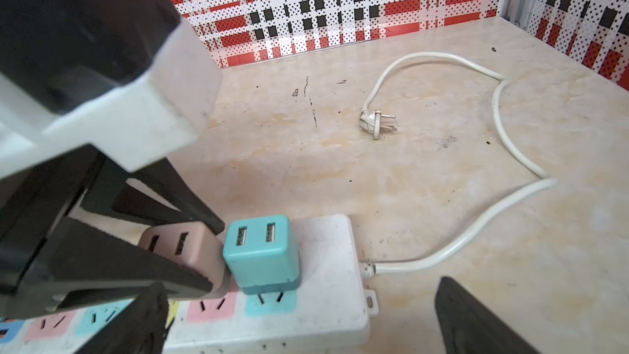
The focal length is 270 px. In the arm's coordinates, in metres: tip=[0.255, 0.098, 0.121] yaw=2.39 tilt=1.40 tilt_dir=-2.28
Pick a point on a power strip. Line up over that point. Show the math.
Power strip: at (318, 316)
Where the gripper would land: below the image
Error right in the image ≈ -0.003 m
Error up in the image ≈ 0.028 m
Image right, in the arm's axes = (cos(yaw), sin(yaw)) = (cos(2.39), sin(2.39)) = (-0.731, 0.683)
Image up, in the arm's axes = (-sin(yaw), cos(yaw)) = (-0.683, -0.731)
Move = error right × image right + error up × image up = -0.003 × (-0.731, 0.683) + 0.028 × (-0.683, -0.731) = (-0.017, -0.023) m
New position = tip + move = (0.255, 0.098) + (-0.017, -0.023) = (0.238, 0.075) m
Length of the move = √((-0.017)² + (-0.023)²) = 0.029 m
Lined up before the move (within 0.02 m)? 0.029 ≥ 0.02, so no
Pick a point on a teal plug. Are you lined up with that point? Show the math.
Teal plug: at (259, 247)
Where the gripper would land: below the image
Error right in the image ≈ -0.029 m
Error up in the image ≈ 0.047 m
Image right, in the arm's axes = (cos(yaw), sin(yaw)) = (cos(2.39), sin(2.39)) = (-0.731, 0.683)
Image up, in the arm's axes = (-sin(yaw), cos(yaw)) = (-0.683, -0.731)
Move = error right × image right + error up × image up = -0.029 × (-0.731, 0.683) + 0.047 × (-0.683, -0.731) = (-0.011, -0.054) m
New position = tip + move = (0.255, 0.098) + (-0.011, -0.054) = (0.244, 0.044) m
Length of the move = √((-0.011)² + (-0.054)²) = 0.055 m
Lined up (within 0.02 m)? 0.055 ≥ 0.02, so no
